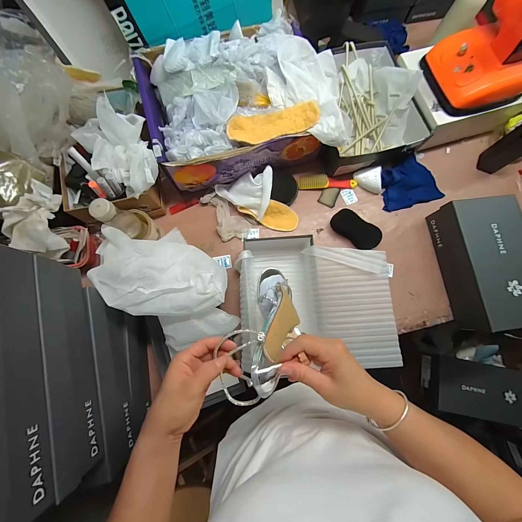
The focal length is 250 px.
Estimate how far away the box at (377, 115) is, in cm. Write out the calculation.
Opposite edges: (371, 42), (371, 167)
Real span across the view ≈ 33.5 cm
Apparent span = 167 - 42 = 125 px
Depth = focal length * real span / apparent span = 250 * 33.5 / 125 = 67.0 cm
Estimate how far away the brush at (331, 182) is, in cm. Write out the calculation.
Opposite edges: (297, 183), (356, 181)
Real span across the view ≈ 15.9 cm
Apparent span = sqrt((356 - 297)^2 + (183 - 181)^2) = 59 px
Depth = focal length * real span / apparent span = 250 * 15.9 / 59 = 67.4 cm
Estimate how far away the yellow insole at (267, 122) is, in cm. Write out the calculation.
Opposite edges: (226, 133), (319, 116)
Real span across the view ≈ 20.9 cm
Apparent span = sqrt((319 - 226)^2 + (133 - 116)^2) = 95 px
Depth = focal length * real span / apparent span = 250 * 20.9 / 95 = 55.0 cm
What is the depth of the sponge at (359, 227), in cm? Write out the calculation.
Opposite edges: (333, 215), (378, 245)
Real span across the view ≈ 13.9 cm
Apparent span = sqrt((378 - 333)^2 + (245 - 215)^2) = 54 px
Depth = focal length * real span / apparent span = 250 * 13.9 / 54 = 64.4 cm
